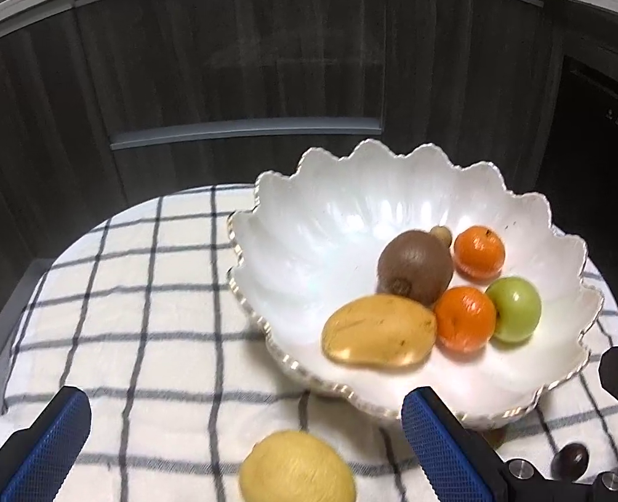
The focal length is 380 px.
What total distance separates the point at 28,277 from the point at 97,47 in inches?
28.31

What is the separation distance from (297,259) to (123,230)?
0.668ft

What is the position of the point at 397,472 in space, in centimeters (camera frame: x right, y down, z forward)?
(5.9, 13.1, 19.7)

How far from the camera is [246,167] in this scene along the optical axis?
31.78 inches

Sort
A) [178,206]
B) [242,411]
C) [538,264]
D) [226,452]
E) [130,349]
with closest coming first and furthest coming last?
[226,452] < [242,411] < [130,349] < [538,264] < [178,206]

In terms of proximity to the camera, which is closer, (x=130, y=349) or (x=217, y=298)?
(x=130, y=349)

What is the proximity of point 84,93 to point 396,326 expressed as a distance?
77.2 centimetres

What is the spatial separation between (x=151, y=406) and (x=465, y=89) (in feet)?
2.591

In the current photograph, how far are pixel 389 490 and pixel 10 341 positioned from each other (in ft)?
3.478

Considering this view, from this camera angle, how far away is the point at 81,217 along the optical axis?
85.7 centimetres

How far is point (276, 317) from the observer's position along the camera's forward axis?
0.249 meters

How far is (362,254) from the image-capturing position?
33.7 centimetres

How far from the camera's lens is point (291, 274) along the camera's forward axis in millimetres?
302

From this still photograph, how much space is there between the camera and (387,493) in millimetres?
187

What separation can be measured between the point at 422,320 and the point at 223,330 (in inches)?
5.77

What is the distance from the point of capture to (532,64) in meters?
0.652

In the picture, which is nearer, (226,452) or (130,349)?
(226,452)

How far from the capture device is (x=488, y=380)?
0.771ft

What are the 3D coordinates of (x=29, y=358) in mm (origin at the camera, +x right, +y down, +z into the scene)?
(-229, 87, 241)

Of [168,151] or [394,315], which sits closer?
[394,315]

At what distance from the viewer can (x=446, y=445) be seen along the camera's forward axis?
80 millimetres

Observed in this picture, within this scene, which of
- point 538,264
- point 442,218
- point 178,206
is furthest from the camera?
point 178,206

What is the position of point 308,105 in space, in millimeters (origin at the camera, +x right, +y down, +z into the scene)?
(7, -294, 728)
